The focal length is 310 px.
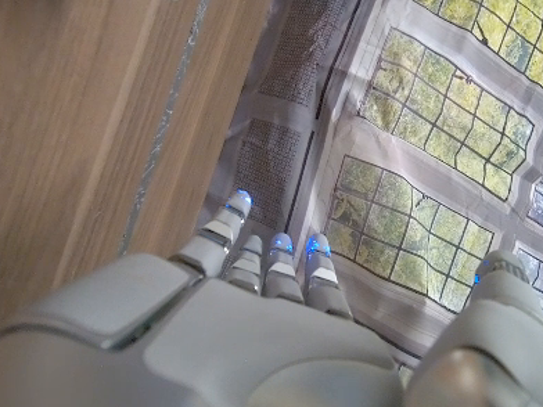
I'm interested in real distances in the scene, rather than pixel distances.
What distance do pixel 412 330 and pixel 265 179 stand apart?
1.152 feet

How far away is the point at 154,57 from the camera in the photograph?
272 mm

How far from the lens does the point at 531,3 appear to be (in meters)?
0.544

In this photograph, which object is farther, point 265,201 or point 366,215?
point 265,201

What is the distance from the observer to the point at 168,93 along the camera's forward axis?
31.5cm

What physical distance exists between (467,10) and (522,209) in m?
0.367

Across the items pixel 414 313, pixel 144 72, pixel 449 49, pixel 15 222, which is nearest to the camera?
pixel 15 222

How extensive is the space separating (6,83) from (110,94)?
74mm

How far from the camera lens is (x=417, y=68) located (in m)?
0.517

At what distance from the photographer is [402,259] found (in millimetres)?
489

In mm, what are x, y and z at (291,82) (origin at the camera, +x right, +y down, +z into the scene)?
(39, -190, 542)

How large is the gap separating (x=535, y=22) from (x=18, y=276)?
82.2 centimetres

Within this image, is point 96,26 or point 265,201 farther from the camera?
point 265,201

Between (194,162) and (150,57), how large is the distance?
7.64 inches

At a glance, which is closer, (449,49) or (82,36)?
(82,36)

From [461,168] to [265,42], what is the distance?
41.6 centimetres

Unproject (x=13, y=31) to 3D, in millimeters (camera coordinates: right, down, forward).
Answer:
(-108, -67, 157)

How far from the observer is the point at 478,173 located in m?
0.533

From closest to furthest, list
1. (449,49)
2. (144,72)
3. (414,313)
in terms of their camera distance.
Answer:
(144,72), (414,313), (449,49)

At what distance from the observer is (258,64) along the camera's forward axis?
0.578 metres

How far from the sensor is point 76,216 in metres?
0.241

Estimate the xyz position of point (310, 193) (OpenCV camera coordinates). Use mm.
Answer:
(74, -16, 547)

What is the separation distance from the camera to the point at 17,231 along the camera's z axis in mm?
194
